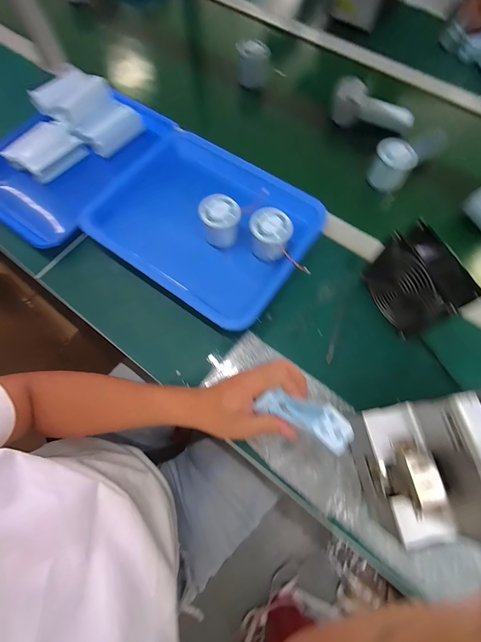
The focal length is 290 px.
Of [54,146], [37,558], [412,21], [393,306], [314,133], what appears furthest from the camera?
[412,21]

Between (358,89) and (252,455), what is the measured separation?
26.06 inches

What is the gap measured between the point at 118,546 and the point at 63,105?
69.7cm

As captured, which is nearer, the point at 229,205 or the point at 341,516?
the point at 341,516

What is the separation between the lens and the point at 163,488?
1.355 feet

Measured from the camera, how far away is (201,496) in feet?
1.59

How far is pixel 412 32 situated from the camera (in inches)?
29.87

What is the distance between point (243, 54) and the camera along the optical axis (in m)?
0.57

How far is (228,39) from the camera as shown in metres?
0.81

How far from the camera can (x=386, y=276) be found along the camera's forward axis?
39.3 centimetres

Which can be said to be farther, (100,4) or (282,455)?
(100,4)

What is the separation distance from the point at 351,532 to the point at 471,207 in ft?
1.68

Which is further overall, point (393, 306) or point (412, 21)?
point (412, 21)

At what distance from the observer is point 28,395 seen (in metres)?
0.34

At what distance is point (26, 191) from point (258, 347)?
519 millimetres

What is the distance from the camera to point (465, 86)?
2.032 feet

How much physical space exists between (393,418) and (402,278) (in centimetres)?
17.3

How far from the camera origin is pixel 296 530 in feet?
3.20

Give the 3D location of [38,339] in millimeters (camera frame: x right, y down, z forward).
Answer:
(-464, 42, 656)

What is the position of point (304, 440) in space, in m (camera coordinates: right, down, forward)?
(0.082, 0.152, 0.363)

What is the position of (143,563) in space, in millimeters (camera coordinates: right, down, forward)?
(-97, 245, 289)

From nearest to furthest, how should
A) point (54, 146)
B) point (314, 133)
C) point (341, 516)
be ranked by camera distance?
1. point (341, 516)
2. point (54, 146)
3. point (314, 133)

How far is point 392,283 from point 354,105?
39.9 centimetres
